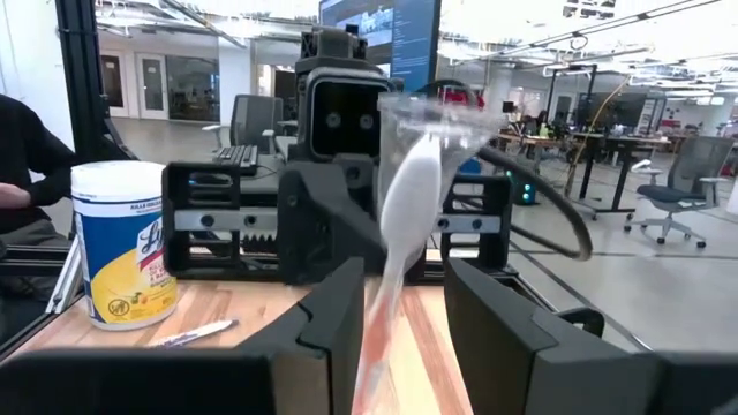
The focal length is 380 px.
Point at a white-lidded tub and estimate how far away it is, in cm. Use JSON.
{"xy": [117, 186], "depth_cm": 44.9}
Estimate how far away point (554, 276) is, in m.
2.85
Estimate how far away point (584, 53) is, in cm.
545.4
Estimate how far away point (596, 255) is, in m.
3.36
